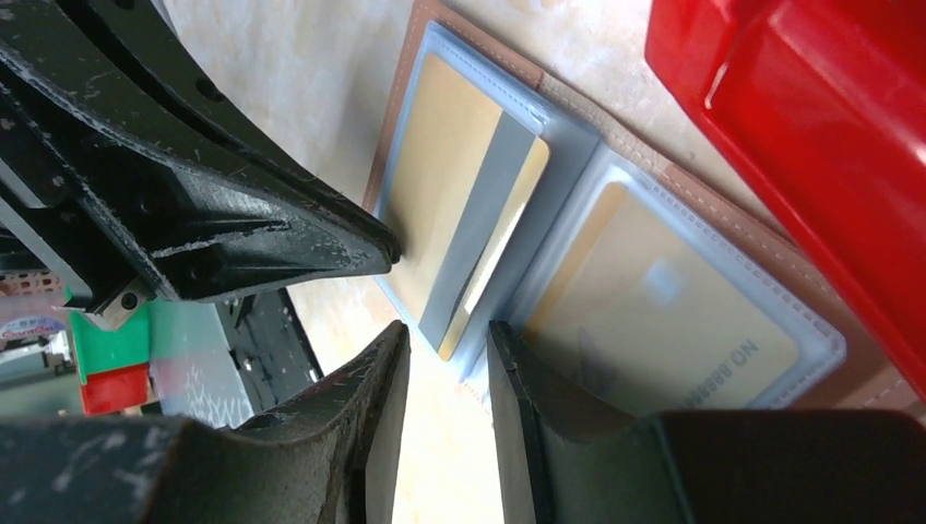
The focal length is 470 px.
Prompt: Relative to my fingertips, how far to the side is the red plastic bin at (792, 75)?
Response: For the red plastic bin at (792, 75): 42 mm to the right.

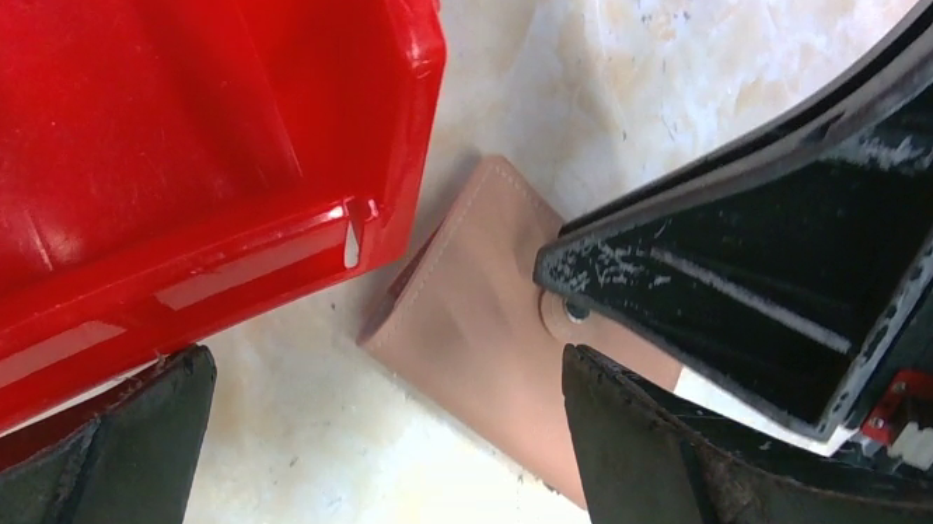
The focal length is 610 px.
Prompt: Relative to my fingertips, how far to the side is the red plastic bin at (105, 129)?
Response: For the red plastic bin at (105, 129): 72 mm to the left.

